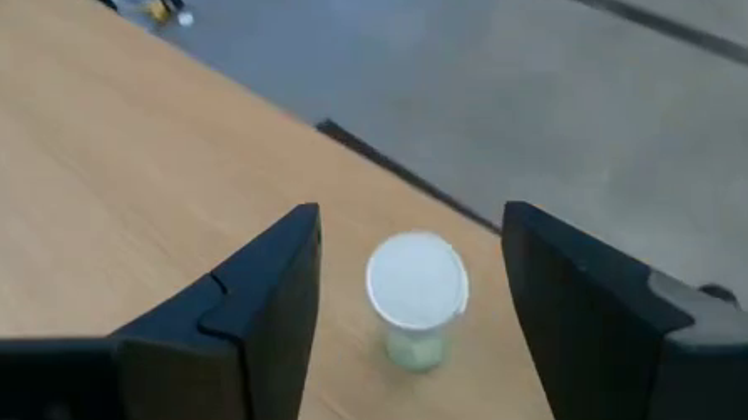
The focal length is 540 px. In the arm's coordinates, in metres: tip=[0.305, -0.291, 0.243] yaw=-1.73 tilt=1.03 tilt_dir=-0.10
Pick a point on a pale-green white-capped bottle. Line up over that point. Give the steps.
Pale-green white-capped bottle: at (415, 295)
Where the gripper would land: (422, 297)
Offset right in the picture ~ -0.001 m
Offset up in the picture ~ 0.000 m
Picture right, in the arm's axes = (cos(yaw), sin(yaw)) = (cos(-1.73), sin(-1.73)) = (-0.159, -0.987)
Picture up, in the arm's axes = (-sin(yaw), cos(yaw)) = (0.987, -0.159)
Move = offset right * picture right + offset up * picture up = -0.001 * (-0.159, -0.987) + 0.000 * (0.987, -0.159) = (0.000, 0.001) m
Target = tip + move = (0.305, -0.291) + (0.000, 0.001) = (0.305, -0.290) m
Distance to move = sqrt(0.000**2 + 0.001**2) = 0.001 m
Lined up before moving (within 0.02 m)? 0.001 < 0.02, so yes
